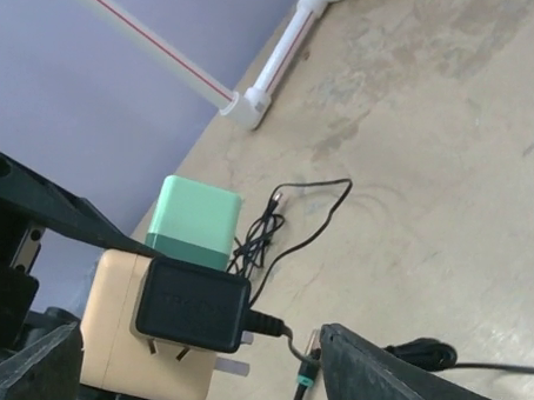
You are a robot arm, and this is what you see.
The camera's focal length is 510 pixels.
Would the horizontal pixel coordinate of the centre be smaller than that of the beige cube socket?
(a) yes
(b) no
b

Compared with the right side of the image, does the left side show less or more of the beige cube socket?
(a) more
(b) less
a

